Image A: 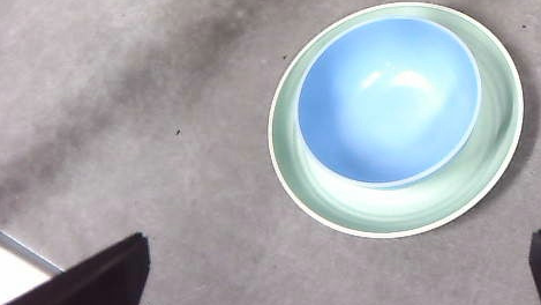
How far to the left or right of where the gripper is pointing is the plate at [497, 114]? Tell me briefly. Roughly 121mm right.
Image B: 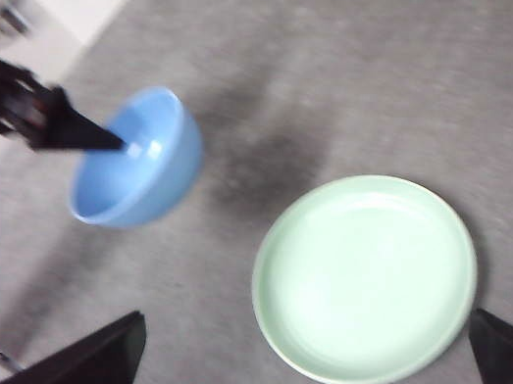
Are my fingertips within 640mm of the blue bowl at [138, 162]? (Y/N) Y
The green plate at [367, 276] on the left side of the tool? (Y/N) N
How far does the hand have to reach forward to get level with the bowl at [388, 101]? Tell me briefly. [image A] Around 306mm to go.
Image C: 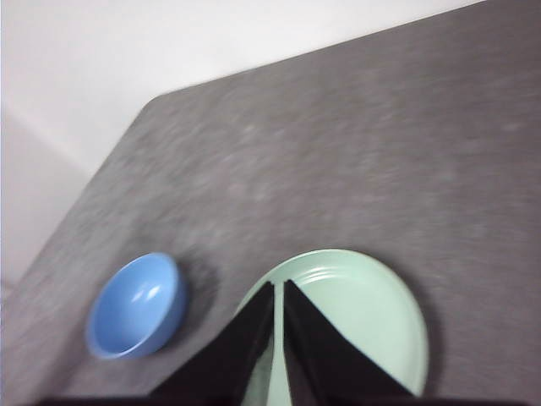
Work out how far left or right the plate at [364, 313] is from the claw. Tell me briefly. Something like 84mm right.
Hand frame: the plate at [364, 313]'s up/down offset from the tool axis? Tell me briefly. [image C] 163mm down relative to the gripper axis.
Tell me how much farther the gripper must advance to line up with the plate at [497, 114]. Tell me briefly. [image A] Approximately 268mm.
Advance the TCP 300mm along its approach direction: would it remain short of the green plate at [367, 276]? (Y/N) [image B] N
